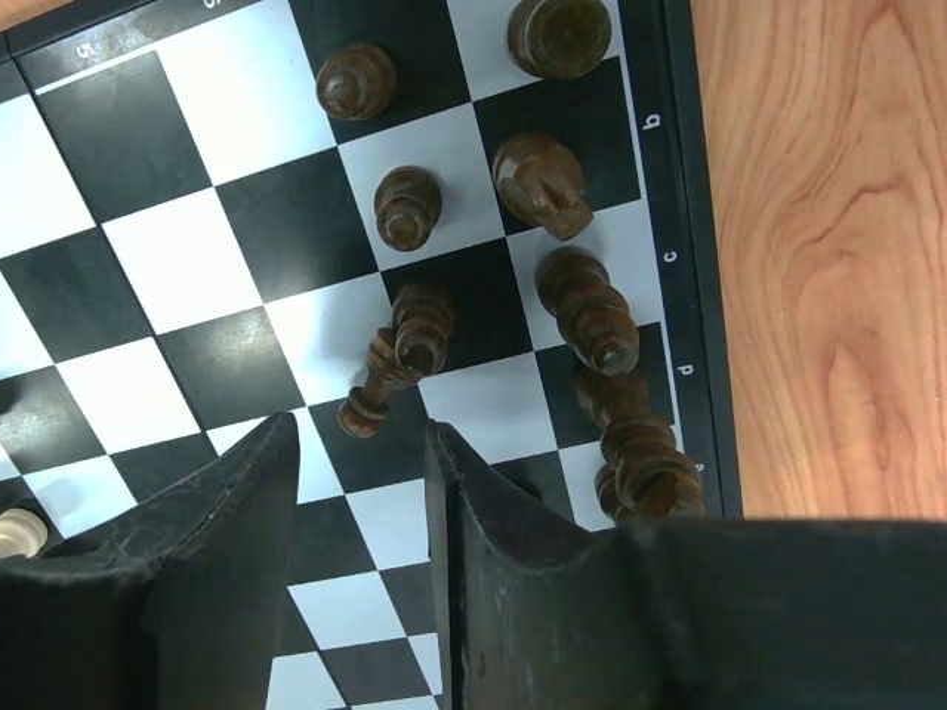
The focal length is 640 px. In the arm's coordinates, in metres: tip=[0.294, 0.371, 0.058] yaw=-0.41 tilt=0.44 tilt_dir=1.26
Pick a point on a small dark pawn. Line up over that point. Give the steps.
Small dark pawn: at (410, 195)
Spot straight below the gripper: (363, 404)
Gap right in the picture ≈ 0.012 m
Gap up in the picture ≈ 0.053 m
Picture right, in the arm's axes = (cos(yaw), sin(yaw)) = (cos(-0.41), sin(-0.41)) = (0.917, -0.399)
Picture up, in the arm's axes = (-sin(yaw), cos(yaw)) = (0.399, 0.917)
Move = gap right × picture right + gap up × picture up = 0.012 × (0.917, -0.399) + 0.053 × (0.399, 0.917) = (0.032, 0.044) m
New position = tip + move = (0.294, 0.371) + (0.032, 0.044) = (0.326, 0.415) m
Distance to move = √(0.032² + 0.044²) = 0.054 m
Lined up before the move (within 0.02 m)? 0.054 ≥ 0.02, so no
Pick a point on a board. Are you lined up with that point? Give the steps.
Board: at (74, 210)
Spot straight below the gripper: (363, 404)
Gap right in the picture ≈ -0.072 m
Gap up in the picture ≈ 0.046 m
Picture right, in the arm's axes = (cos(yaw), sin(yaw)) = (cos(-0.41), sin(-0.41)) = (0.917, -0.399)
Picture up, in the arm's axes = (-sin(yaw), cos(yaw)) = (0.399, 0.917)
Move = gap right × picture right + gap up × picture up = -0.072 × (0.917, -0.399) + 0.046 × (0.399, 0.917) = (-0.048, 0.071) m
New position = tip + move = (0.294, 0.371) + (-0.048, 0.071) = (0.246, 0.442) m
Distance to move = √((-0.048)² + 0.071²) = 0.086 m
Lined up (within 0.02 m)? 0.086 ≥ 0.02, so no
